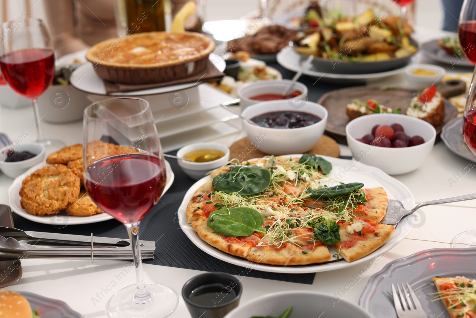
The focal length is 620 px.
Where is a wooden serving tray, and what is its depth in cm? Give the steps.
Pixel: (372, 93)
Edge pixels: (317, 102), (449, 102)
Apparent size = 449 - 317 = 132 px
Real size ~ 25.8 cm
Distance = focal length * real size / apparent size = 620 * 25.8 / 132 = 121.2 cm
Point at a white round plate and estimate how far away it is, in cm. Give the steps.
Pixel: (338, 173)
Edge pixels: (193, 242), (412, 198)
Apparent size = sqrt((412 - 193)**2 + (242 - 198)**2) = 223 px
Real size ~ 31.0 cm
Distance = focal length * real size / apparent size = 620 * 31.0 / 223 = 86.2 cm
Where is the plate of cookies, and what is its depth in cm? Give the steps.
Pixel: (62, 188)
Edge pixels: (9, 202), (166, 161)
Apparent size = sqrt((166 - 9)**2 + (202 - 161)**2) = 162 px
Real size ~ 23.1 cm
Distance = focal length * real size / apparent size = 620 * 23.1 / 162 = 88.4 cm
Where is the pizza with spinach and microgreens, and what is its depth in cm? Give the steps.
Pixel: (287, 212)
Edge pixels: (187, 205), (393, 227)
Apparent size = sqrt((393 - 187)**2 + (227 - 205)**2) = 207 px
Real size ~ 27.1 cm
Distance = focal length * real size / apparent size = 620 * 27.1 / 207 = 81.2 cm
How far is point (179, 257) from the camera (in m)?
0.819
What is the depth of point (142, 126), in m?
0.686
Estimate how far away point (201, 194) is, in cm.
88.3
